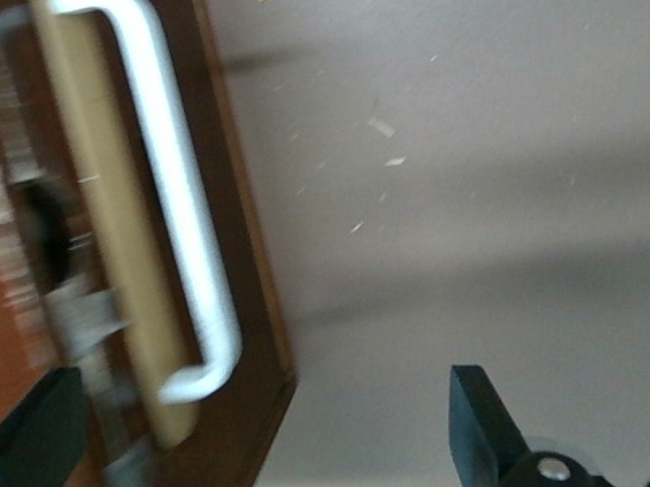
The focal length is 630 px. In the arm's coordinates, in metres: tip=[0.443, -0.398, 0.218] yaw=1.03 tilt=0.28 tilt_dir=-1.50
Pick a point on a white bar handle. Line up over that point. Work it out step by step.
White bar handle: pixel (175, 195)
Going straight down, the gripper lands at: (376, 167)
Error right in the picture ≈ -0.054 m
Error up in the picture ≈ 0.030 m, ignoring height (the point only appears below the landing spot because of the viewpoint)
Picture right, in the arm's axes = (cos(yaw), sin(yaw)) = (cos(1.03), sin(1.03)) = (0.515, 0.857)
Picture up, in the arm's axes = (-sin(yaw), cos(yaw)) = (-0.857, 0.515)
Move = error right · picture right + error up · picture up = -0.054 · (0.515, 0.857) + 0.030 · (-0.857, 0.515) = (-0.054, -0.031) m
New position = tip + move = (0.443, -0.398) + (-0.054, -0.031) = (0.389, -0.429) m
Distance to move = √((-0.054)² + (-0.031)²) = 0.062 m
Already lined up (within 0.02 m)? 0.062 ≥ 0.02, so no
